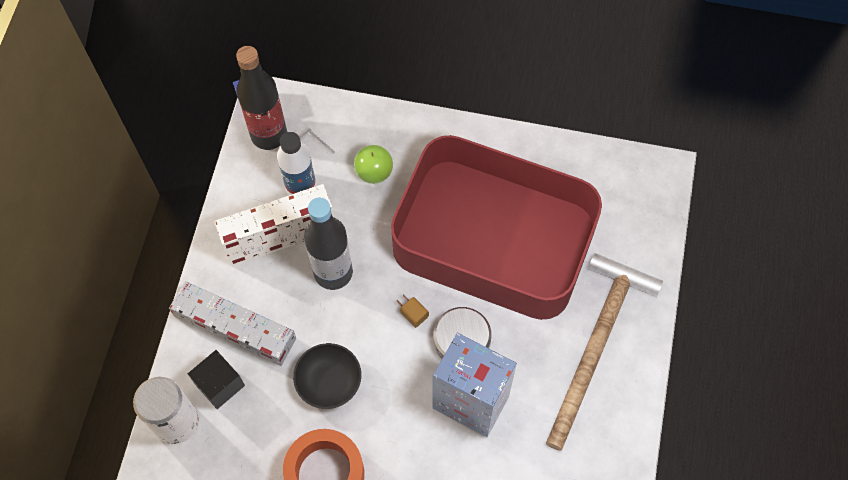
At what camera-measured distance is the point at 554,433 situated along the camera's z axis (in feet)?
5.19

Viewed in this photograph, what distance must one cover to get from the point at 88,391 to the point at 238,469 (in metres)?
0.77

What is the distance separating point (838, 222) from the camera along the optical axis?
2.40 metres

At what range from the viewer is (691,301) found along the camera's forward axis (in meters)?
2.33

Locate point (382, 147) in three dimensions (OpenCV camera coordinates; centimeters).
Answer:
(-6.5, -14.4, 174.0)

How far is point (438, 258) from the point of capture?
171.1 centimetres

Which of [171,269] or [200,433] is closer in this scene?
[200,433]

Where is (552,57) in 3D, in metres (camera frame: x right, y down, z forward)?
(0.296, -0.420, 2.576)

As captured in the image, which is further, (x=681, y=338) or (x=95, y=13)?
(x=95, y=13)

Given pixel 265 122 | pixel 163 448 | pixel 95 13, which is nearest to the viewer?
pixel 163 448

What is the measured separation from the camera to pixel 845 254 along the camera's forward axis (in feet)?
7.79

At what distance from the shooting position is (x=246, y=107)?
167.6 centimetres

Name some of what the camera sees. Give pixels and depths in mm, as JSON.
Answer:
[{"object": "bottle", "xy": [327, 246], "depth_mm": 1557}, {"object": "can", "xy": [165, 410], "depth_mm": 1498}]

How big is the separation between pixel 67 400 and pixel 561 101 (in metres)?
1.23

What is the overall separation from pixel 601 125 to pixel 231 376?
48.08 inches

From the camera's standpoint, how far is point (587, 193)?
5.554 ft

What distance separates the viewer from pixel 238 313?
164.0 centimetres

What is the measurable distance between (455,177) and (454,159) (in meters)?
0.03
